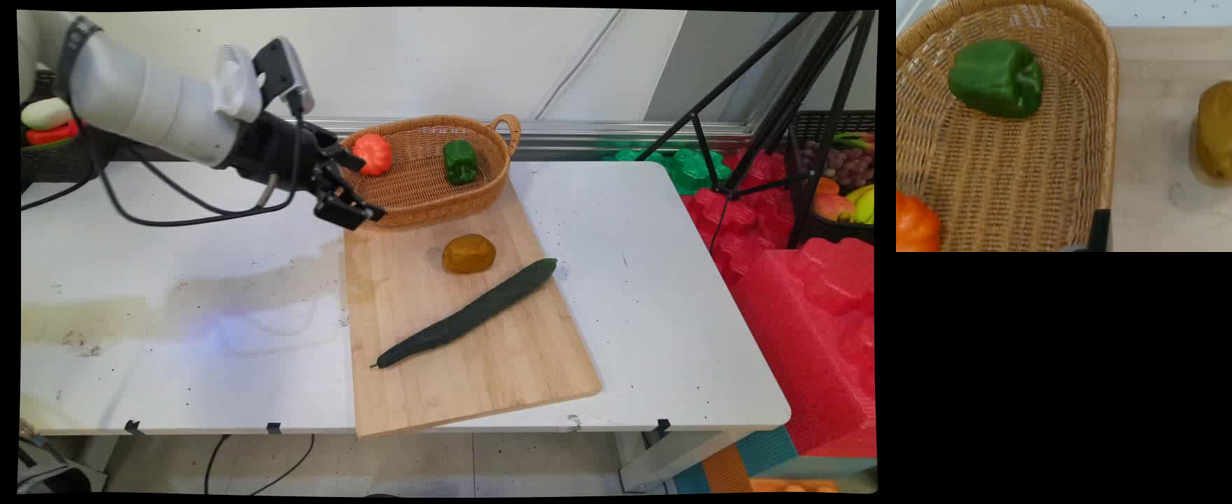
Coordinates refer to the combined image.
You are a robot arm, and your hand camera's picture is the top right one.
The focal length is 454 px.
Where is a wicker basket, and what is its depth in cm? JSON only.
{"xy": [1108, 105], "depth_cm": 38.3}
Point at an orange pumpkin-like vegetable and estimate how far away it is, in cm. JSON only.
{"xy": [906, 236], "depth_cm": 38.9}
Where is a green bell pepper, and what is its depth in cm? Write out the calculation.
Pixel: (996, 77)
Endpoints: (948, 78), (1042, 78)
Apparent size = 1042 - 948 = 94 px
Actual size ≈ 9.1 cm
Depth = focal length * actual size / apparent size = 454 * 9.1 / 94 = 44.0 cm
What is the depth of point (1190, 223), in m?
0.405
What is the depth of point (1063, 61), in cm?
50.4
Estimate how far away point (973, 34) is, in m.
0.516
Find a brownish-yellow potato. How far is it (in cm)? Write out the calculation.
Pixel: (1227, 128)
Endpoints: (1226, 81), (1226, 180)
Apparent size = 180 - 81 = 99 px
Actual size ≈ 8.8 cm
Depth = focal length * actual size / apparent size = 454 * 8.8 / 99 = 40.4 cm
